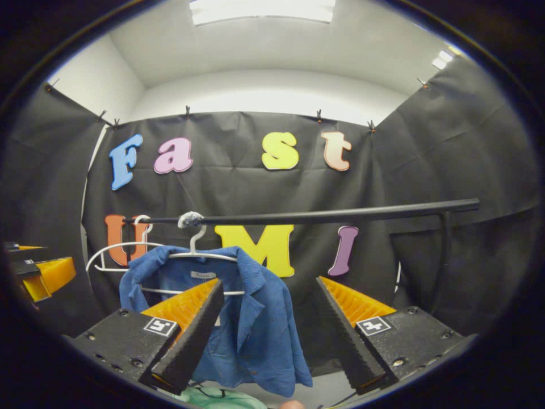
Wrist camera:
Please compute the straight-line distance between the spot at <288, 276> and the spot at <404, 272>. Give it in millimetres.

692

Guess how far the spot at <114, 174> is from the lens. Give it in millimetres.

705

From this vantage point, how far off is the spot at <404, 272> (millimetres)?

772

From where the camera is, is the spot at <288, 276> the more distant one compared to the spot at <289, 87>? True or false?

false

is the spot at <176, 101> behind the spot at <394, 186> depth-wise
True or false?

true

